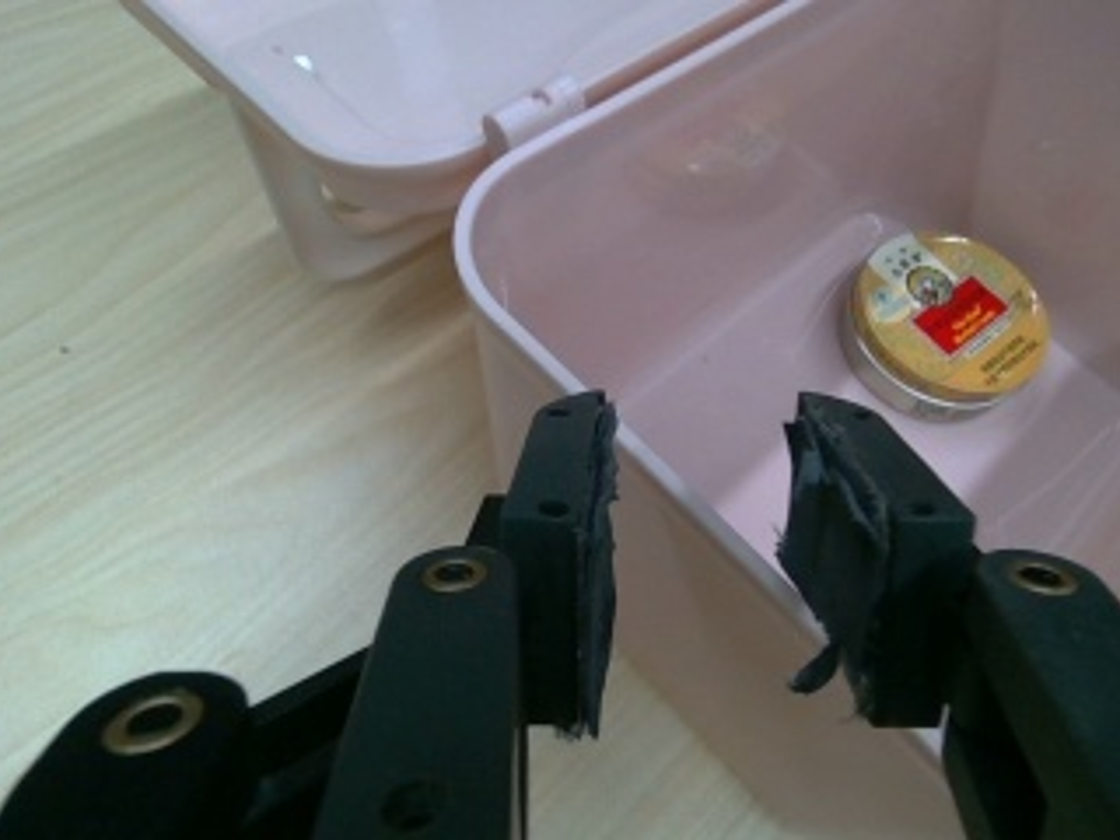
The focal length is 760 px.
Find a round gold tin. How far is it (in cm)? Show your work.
Position in the image: (943, 313)
Edges: (845, 327), (1048, 327)
Size in pixels = 1048 - 845 = 203 px
Real size: about 7.2 cm
Distance from the camera = focal length * real size / size in pixels = 760 * 7.2 / 203 = 27.0 cm
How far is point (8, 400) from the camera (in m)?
0.240
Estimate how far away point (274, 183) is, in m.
0.208
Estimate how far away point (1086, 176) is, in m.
0.251
